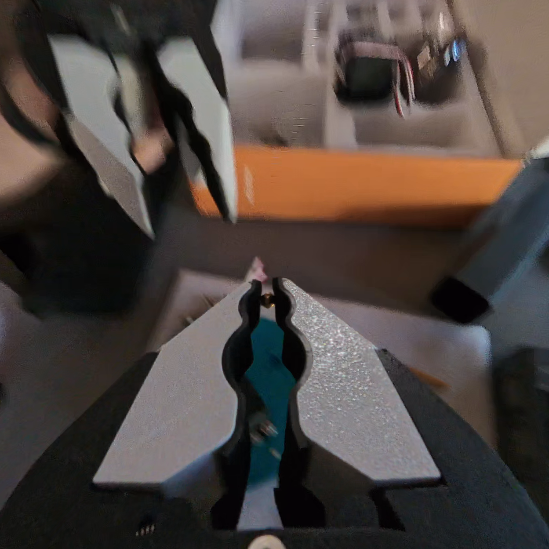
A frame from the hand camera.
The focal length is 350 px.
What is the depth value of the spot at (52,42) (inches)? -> 7.2 inches
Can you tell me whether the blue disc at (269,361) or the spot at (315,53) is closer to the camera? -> the blue disc at (269,361)
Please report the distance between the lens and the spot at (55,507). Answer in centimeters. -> 5.6 centimeters
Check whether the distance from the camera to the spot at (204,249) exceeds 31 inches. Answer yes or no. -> no
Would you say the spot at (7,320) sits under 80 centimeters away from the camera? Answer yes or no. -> yes
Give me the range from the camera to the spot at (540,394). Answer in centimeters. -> 24.1 centimeters
